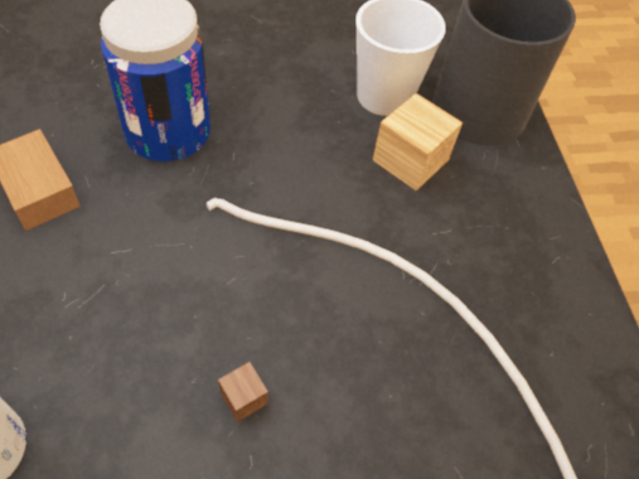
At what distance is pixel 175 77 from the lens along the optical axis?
0.448 m

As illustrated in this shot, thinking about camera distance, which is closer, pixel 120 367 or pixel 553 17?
pixel 120 367

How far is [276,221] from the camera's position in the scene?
0.492 meters

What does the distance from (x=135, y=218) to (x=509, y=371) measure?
29.3cm

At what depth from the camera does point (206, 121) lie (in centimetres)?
51.6

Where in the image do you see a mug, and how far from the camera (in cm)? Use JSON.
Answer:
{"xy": [497, 66], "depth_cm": 48.8}

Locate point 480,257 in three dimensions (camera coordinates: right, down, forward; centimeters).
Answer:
(12.2, 1.3, 49.6)

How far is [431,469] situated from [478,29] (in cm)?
30.9

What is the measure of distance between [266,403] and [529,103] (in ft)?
1.044

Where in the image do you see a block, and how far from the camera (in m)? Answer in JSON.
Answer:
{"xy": [33, 179], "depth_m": 0.471}

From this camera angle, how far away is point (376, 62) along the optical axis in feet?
1.688

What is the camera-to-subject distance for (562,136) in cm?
143.1

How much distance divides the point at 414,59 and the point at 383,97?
0.167 feet

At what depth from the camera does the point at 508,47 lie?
472 mm

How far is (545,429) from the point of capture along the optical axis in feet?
1.385

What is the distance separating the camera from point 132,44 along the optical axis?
0.423 meters

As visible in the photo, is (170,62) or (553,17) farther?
(553,17)

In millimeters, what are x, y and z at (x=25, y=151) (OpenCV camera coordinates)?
(-228, -68, 485)
